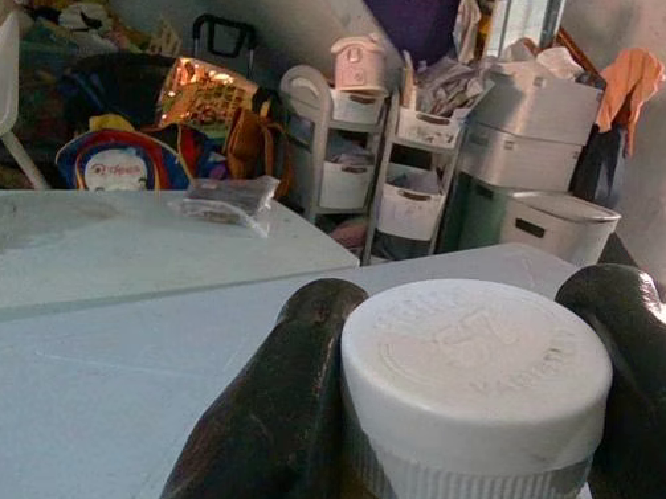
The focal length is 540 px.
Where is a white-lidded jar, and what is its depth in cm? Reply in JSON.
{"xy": [475, 389], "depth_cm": 6.3}
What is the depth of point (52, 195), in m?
1.127
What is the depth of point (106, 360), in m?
0.273
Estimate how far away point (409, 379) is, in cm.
6.4
